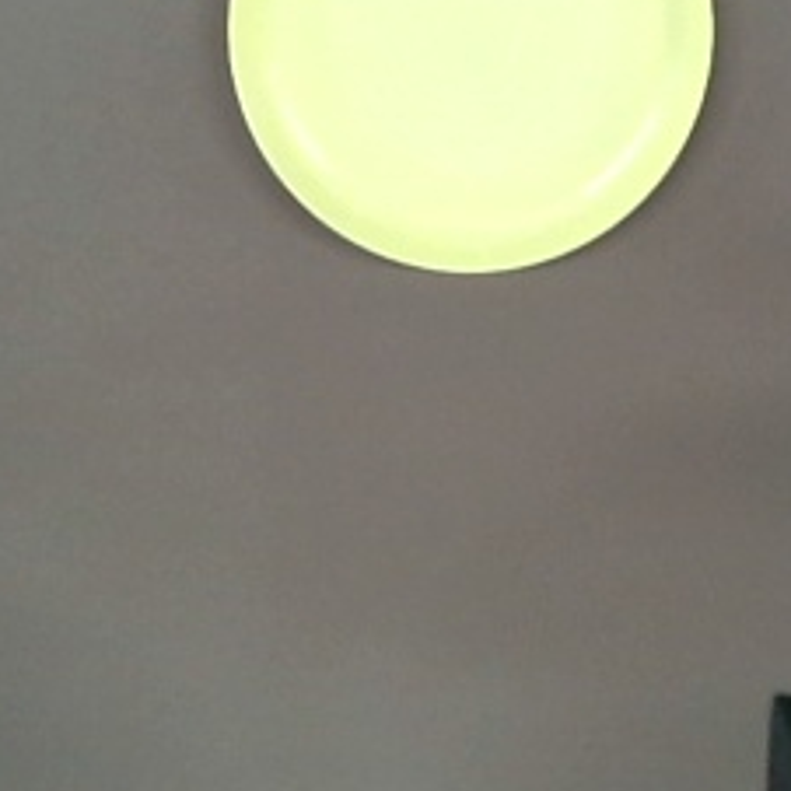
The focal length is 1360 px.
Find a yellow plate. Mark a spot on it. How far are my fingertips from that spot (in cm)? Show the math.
Where the fingertips would meet: pixel (385, 729), depth ≈ 16.4 cm
Yellow plate: pixel (467, 22), depth ≈ 53.0 cm
Forward = object depth - fingertip depth = 53.0 - 16.4 = 36.6 cm
Right of the fingertips ≈ 0.8 cm
Down from the fingertips ≈ -14.3 cm
Straight-line distance = √(forward² + right² + down²) = √(36.6² + 0.8² + (-14.3)²) = 39.3 cm
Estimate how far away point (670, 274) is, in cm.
55.6
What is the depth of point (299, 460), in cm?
57.5
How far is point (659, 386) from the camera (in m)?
0.57
